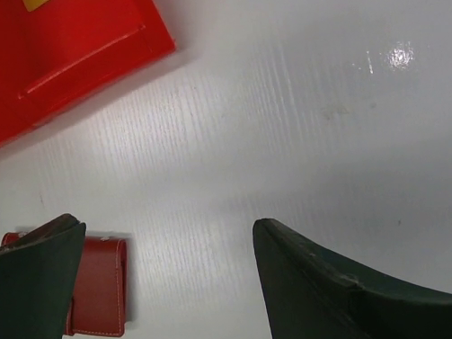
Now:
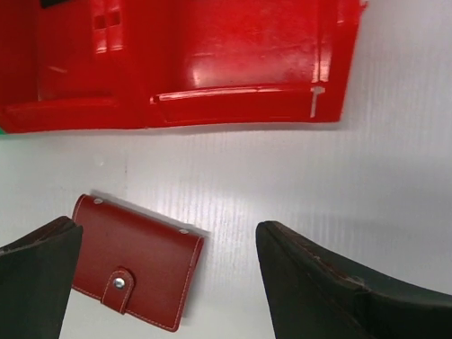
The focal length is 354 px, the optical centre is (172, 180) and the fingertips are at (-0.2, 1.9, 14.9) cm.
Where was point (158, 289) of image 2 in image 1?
[96, 301]
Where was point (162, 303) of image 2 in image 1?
[103, 313]
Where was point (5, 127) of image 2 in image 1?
out of view
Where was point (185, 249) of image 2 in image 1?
[110, 254]
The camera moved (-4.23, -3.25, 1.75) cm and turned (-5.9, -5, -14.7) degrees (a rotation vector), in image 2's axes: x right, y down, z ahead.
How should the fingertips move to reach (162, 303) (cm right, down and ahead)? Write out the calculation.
In image 1: (103, 313)
Lens distortion: small
Without the rotation = (103, 313) rotated by (5.9, 5, 14.7) degrees = (110, 255)
Shift in x = 110 - 162 = -52 px
Pixels from centre = 110 - 172 = -62 px
Depth = (focal length * move right - pixels from centre * move ahead) / shift = (354 * (-4.23) - (-62) * 1.75) / (-52) = (-1497.42 - (-108.5)) / (-52) = -1388.92 / (-52) = 26.7 cm
Right of the camera = (x - centre x) * depth / focal length = (162 - 172) * 26.7 / 354 = -0.8 cm
Down from the camera = (y - centre y) * depth / focal length = (303 - 180) * 26.7 / 354 = 9.3 cm
Offset = (right, down, depth) - fingertips = (-0.8, 9.3, 26.7) - (-0.2, 1.9, 14.9) = (-0.6, 7.4, 11.8) cm
Between the fingers? no
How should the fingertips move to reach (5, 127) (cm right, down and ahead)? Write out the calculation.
In image 1: out of view, so can't triangulate
Depth by eye ~ 26.8 cm
Right of the camera ~ -12.8 cm
Down from the camera ~ -4.1 cm
Offset = (right, down, depth) - fingertips = (-12.8, -4.1, 26.8) - (-0.2, 1.9, 14.9) = (-12.6, -6.0, 11.9) cm
Between the fingers? no
